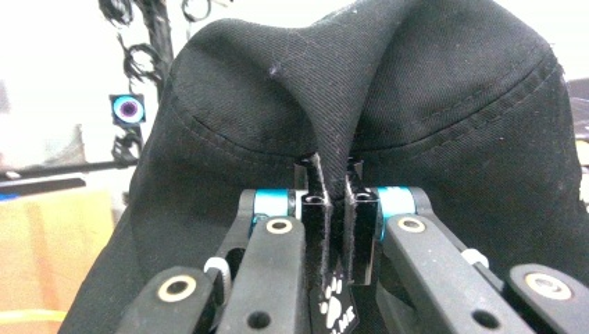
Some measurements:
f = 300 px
Between the spot at pixel (117, 95) and the spot at pixel (282, 208), the object deeper in the scene is the spot at pixel (117, 95).
The camera sees the spot at pixel (125, 88) at a depth of 131 cm.
The spot at pixel (143, 59) sits 131 cm from the camera.
The spot at pixel (125, 88) and the spot at pixel (282, 208) sit about 147 cm from each other.
The camera is separated from the spot at pixel (140, 98) by 118 cm.
Relative to the camera, the spot at pixel (121, 39) sits at a depth of 129 cm.
Relative to the camera, the spot at pixel (150, 17) sits at a depth of 130 cm.
